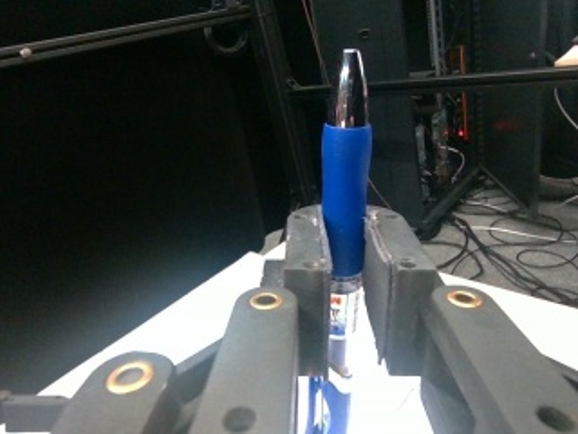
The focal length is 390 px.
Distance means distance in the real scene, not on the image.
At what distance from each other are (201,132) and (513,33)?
1122 millimetres

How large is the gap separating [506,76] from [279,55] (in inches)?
28.19

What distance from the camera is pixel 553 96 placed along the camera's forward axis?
1.62 m

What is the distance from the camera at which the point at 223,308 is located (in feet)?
1.67

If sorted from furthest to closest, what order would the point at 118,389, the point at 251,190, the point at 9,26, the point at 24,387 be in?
the point at 251,190 > the point at 24,387 > the point at 9,26 > the point at 118,389

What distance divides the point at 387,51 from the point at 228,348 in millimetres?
1422

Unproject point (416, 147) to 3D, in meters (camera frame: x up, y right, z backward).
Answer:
(0.269, 0.493, -1.492)

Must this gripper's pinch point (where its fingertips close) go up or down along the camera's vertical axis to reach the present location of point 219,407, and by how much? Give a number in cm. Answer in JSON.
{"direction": "down", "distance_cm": 1.7}

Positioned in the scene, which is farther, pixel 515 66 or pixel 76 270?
pixel 515 66

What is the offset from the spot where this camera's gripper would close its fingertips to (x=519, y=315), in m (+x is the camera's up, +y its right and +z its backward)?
(-0.096, 0.226, -0.284)

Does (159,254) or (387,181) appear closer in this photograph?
(159,254)

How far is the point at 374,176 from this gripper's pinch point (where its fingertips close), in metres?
1.53

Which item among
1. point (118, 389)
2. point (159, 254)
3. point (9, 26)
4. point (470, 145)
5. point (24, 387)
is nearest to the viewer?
point (118, 389)

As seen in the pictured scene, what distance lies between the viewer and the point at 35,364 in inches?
42.50

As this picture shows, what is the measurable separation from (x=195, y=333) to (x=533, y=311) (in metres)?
0.38

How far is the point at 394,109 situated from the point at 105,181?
1.01m

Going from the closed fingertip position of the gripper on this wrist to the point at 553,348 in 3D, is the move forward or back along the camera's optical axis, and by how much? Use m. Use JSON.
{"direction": "forward", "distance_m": 0.240}

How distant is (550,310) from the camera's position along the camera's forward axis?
1.285ft

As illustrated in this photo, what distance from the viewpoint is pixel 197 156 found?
1358 millimetres

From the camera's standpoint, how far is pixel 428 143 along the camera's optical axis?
1.74m

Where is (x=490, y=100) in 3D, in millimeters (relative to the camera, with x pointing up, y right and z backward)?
(506, 875, -1654)

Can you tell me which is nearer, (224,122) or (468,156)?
(224,122)

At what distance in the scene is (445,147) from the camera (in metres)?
1.77

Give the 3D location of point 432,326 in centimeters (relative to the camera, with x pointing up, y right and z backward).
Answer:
(-1.9, 2.6, -6.8)

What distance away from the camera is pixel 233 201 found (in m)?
1.51

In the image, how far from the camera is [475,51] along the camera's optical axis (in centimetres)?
165.0

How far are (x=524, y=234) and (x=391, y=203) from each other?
21.76 inches
